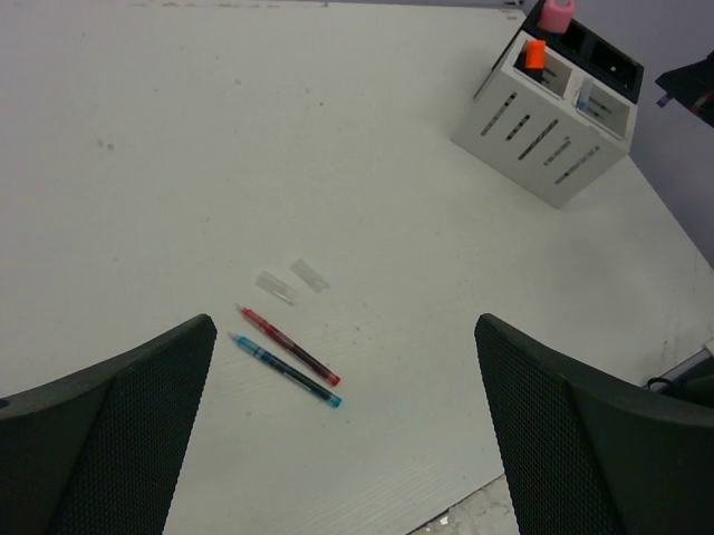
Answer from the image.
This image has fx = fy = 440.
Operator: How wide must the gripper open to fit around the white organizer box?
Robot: approx. 19.2 centimetres
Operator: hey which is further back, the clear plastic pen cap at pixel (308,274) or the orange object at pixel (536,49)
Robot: the orange object
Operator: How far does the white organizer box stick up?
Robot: approx. 13.1 centimetres
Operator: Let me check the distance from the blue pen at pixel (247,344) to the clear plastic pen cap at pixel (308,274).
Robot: approx. 10.0 centimetres
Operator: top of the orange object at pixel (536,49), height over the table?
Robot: approx. 14.0 centimetres
